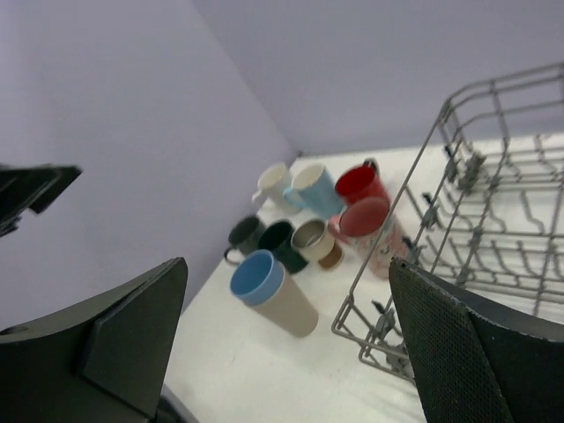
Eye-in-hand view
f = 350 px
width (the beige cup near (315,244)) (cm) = 6.5
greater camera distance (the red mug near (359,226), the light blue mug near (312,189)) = light blue mug
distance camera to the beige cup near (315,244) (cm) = 62.9
